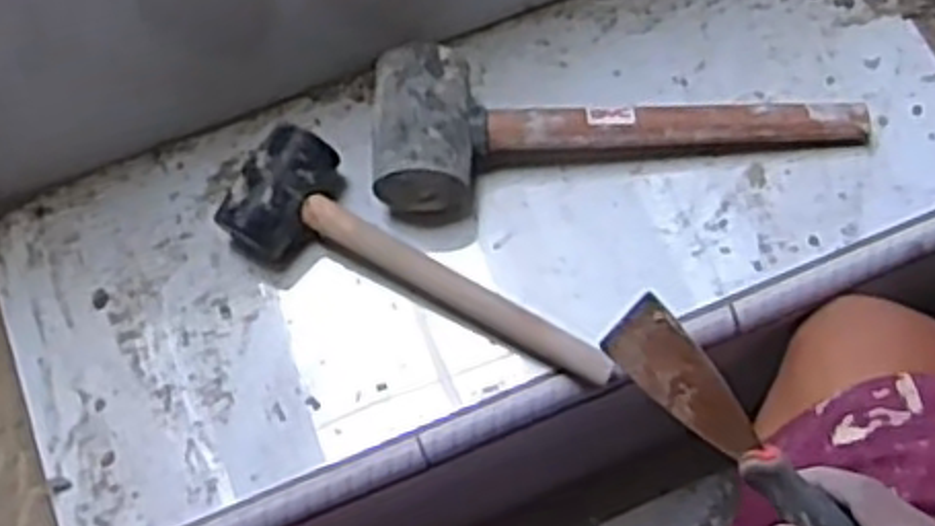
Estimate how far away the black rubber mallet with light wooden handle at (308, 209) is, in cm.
68.6
